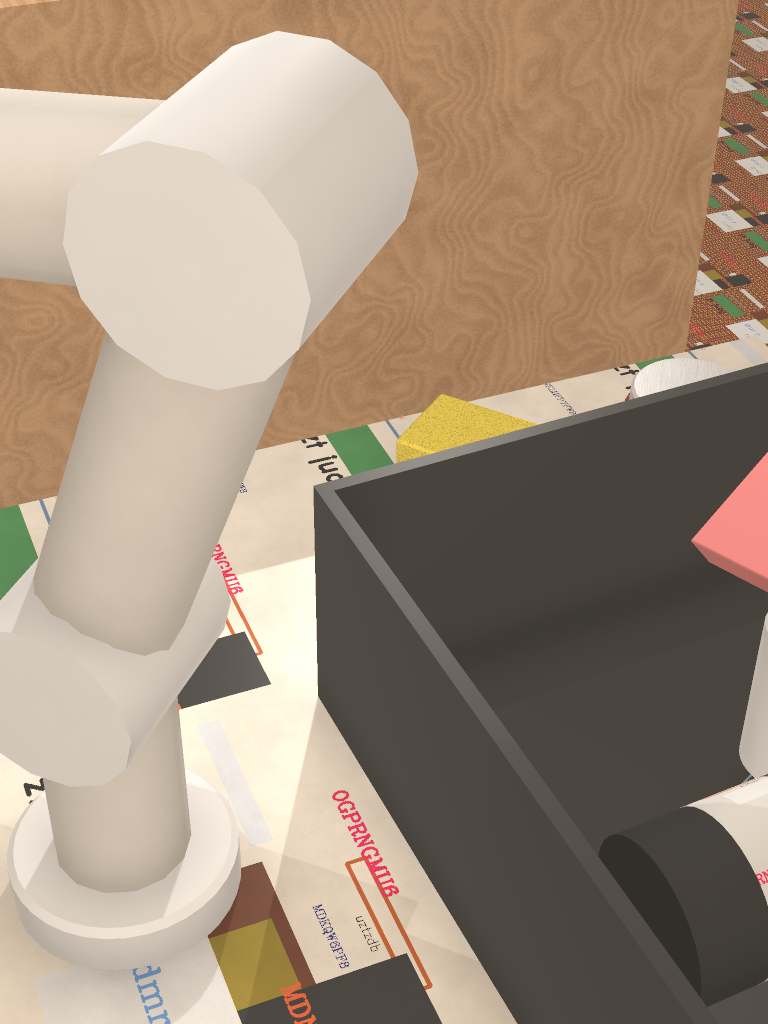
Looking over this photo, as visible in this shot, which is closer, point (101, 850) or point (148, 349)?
point (148, 349)

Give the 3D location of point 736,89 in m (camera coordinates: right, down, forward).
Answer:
(0.896, -1.073, 4.010)

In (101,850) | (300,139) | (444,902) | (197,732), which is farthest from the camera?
(197,732)

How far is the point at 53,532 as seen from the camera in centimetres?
70.8

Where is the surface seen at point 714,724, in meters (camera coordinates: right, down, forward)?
(0.208, 0.134, 0.993)

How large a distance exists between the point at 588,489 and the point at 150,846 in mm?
357

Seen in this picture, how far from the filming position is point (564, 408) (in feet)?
4.173

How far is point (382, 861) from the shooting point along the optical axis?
2.983ft

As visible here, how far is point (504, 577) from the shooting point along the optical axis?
1.012m

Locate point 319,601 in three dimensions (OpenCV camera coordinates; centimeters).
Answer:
(-3.9, 5.4, 95.7)

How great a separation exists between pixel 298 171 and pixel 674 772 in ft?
1.773

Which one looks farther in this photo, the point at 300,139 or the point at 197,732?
the point at 197,732

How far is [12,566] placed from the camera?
1.111 meters

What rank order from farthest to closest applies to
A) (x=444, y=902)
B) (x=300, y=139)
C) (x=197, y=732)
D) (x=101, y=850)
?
(x=197, y=732) > (x=444, y=902) > (x=101, y=850) > (x=300, y=139)

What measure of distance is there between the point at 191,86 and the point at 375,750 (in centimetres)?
46.3

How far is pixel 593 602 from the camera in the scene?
1.066 metres

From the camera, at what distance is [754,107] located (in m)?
3.925

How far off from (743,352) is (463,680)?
2.145ft

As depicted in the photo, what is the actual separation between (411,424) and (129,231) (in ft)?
2.144

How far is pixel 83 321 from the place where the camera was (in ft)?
4.036

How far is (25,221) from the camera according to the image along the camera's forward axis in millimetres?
593

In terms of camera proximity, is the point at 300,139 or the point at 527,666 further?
the point at 527,666

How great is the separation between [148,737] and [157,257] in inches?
12.11
